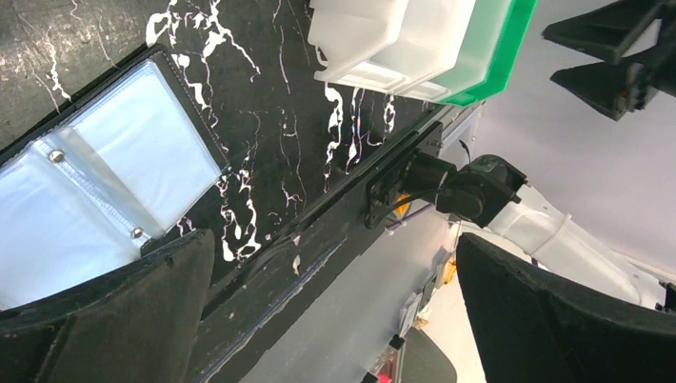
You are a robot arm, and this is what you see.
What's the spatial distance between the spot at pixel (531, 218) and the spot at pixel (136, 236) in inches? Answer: 16.4 inches.
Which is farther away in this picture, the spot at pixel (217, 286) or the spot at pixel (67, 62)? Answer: The spot at pixel (217, 286).
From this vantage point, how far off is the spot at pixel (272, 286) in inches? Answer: 16.8 inches.
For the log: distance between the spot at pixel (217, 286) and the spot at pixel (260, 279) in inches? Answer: 2.2 inches.
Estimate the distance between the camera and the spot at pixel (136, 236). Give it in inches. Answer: 10.1 inches.
